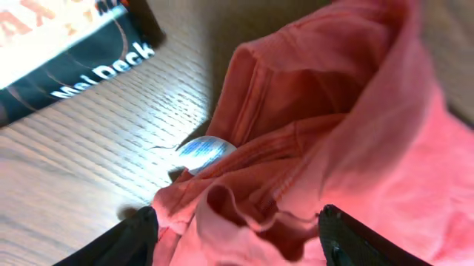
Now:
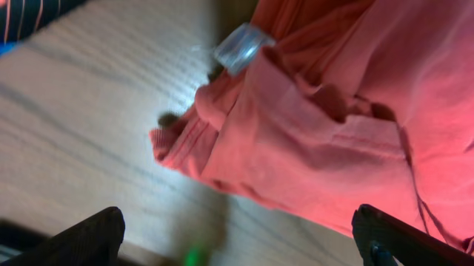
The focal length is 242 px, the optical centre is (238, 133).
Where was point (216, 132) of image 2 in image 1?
[177, 235]
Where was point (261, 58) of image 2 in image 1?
[206, 206]
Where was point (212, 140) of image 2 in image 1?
[173, 243]
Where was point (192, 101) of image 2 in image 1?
[154, 197]
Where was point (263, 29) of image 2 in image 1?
[222, 133]
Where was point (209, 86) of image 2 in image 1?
[168, 189]
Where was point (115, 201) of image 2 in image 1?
out of view
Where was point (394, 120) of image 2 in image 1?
hidden
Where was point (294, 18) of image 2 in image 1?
[253, 123]
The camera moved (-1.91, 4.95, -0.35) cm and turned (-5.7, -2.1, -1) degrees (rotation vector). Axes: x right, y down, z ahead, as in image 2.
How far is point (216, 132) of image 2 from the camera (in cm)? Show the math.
Same point in image 1: (177, 235)
Lens distortion: small
Without the rotation = (177, 235) rotated by (5.7, 2.1, 1) degrees = (187, 206)
Shift in y = 206 − 132 = 74 px
Pixels from centre = 206 − 133 = 73 px
Depth = (focal length × move down − pixels from centre × move ahead) / shift = (242 × 4.95 − 73 × (-0.35)) / 74 = (1197.9 − (-25.55)) / 74 = 1223.45 / 74 = 16.5 cm
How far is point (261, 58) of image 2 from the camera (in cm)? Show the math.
Same point in image 1: (206, 206)
Lens distortion: small
Without the rotation = (206, 206) rotated by (5.7, 2.1, 1) degrees = (215, 180)
Shift in y = 180 − 58 = 122 px
Pixels from centre = 180 − 133 = 47 px
Depth = (focal length × move down − pixels from centre × move ahead) / shift = (242 × 4.95 − 47 × (-0.35)) / 122 = (1197.9 − (-16.45)) / 122 = 1214.35 / 122 = 10.0 cm
